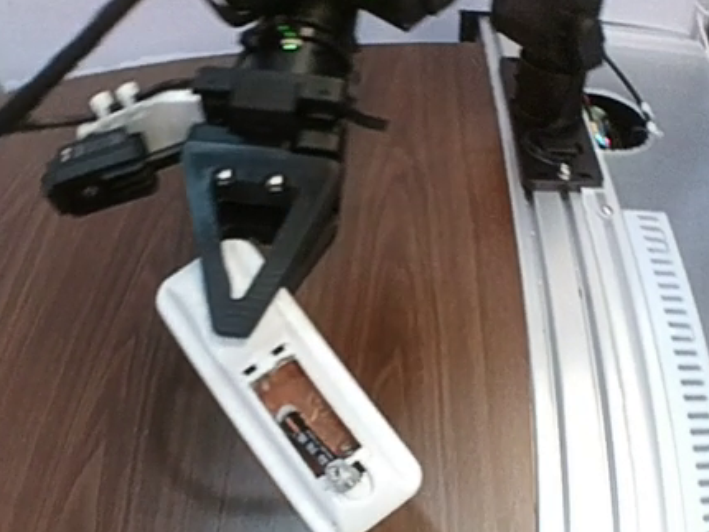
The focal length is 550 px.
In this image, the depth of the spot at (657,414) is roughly 299 mm.
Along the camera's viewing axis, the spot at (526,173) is 427 mm out.
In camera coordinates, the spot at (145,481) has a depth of 305 mm.
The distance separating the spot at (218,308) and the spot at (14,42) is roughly 763 mm.
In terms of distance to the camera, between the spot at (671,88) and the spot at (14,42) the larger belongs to the spot at (14,42).
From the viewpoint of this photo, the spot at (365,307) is 373 mm away.
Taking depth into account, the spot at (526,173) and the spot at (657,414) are 213 mm apart.
